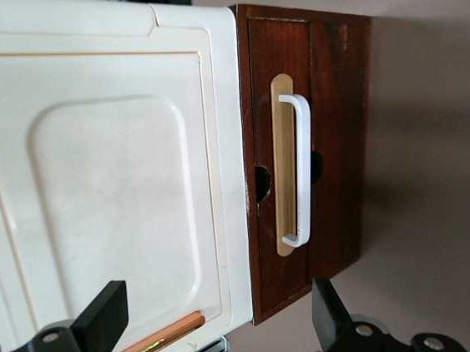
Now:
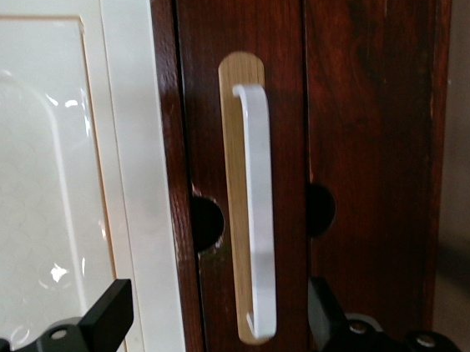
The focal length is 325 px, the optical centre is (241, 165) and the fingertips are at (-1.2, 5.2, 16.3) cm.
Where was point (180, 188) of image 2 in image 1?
[250, 162]
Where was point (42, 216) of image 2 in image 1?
[172, 191]
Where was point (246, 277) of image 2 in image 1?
[284, 214]
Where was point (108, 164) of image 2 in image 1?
[212, 150]
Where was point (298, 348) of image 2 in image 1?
[303, 255]
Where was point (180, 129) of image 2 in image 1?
[251, 123]
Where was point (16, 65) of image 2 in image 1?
[161, 85]
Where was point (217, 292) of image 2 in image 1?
[266, 226]
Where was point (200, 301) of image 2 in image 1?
[258, 234]
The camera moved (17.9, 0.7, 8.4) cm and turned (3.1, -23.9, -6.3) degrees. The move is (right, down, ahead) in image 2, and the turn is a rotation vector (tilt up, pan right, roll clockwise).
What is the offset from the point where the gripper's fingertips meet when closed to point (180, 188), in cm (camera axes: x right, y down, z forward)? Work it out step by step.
Same point in image 1: (250, 162)
Lens distortion: small
Corrected for the turn = (250, 162) rotated by (-3.1, 23.9, 6.3) degrees = (395, 190)
Parallax in x = 395 - 180 = 215 px
Pixels from centre = 395 - 241 = 154 px
Depth = (focal length × move right - pixels from centre × move ahead) / parallax = (325 × 17.9 - 154 × 8.4) / 215 = (5817.5 - 1293.6) / 215 = 4523.9 / 215 = 21.0 cm
Right of the camera = (x - centre x) × depth / focal length = (180 - 241) × 21.0 / 325 = -3.9 cm
Down from the camera = (y - centre y) × depth / focal length = (188 - 165) × 21.0 / 325 = 1.5 cm
From the fingertips = (right, down, depth) - fingertips = (-3.9, 1.5, 21.0) - (-1.2, 5.2, 16.3) = (-2.7, -3.7, 4.7) cm
Between the fingers? no
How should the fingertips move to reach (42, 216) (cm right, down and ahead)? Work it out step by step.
Same point in image 1: (172, 191)
Lens distortion: small
Corrected for the turn = (172, 191) rotated by (-3.1, 23.9, 6.3) degrees = (306, 209)
Parallax in x = 306 - 42 = 264 px
Pixels from centre = 306 - 241 = 65 px
Depth = (focal length × move right - pixels from centre × move ahead) / parallax = (325 × 17.9 - 65 × 8.4) / 264 = (5817.5 - 546) / 264 = 5271.5 / 264 = 20.0 cm
Right of the camera = (x - centre x) × depth / focal length = (42 - 241) × 20.0 / 325 = -12.2 cm
Down from the camera = (y - centre y) × depth / focal length = (216 - 165) × 20.0 / 325 = 3.1 cm
From the fingertips = (right, down, depth) - fingertips = (-12.2, 3.1, 20.0) - (-1.2, 5.2, 16.3) = (-11.0, -2.1, 3.7) cm
Between the fingers? no
